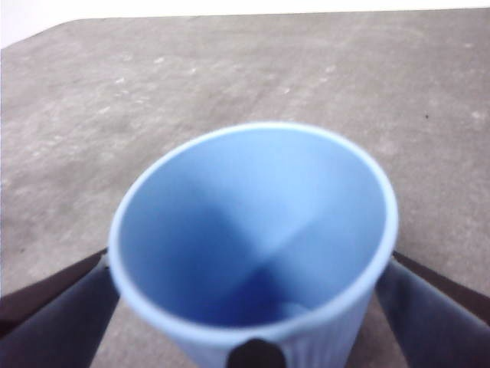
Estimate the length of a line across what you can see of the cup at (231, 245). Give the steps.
Actual size ≈ 7.4 cm
Opposite edges: (109, 245), (393, 245)
Apparent size = 393 − 109 = 284 px
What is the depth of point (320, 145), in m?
0.12
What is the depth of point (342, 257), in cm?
13.0
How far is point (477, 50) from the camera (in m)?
0.38
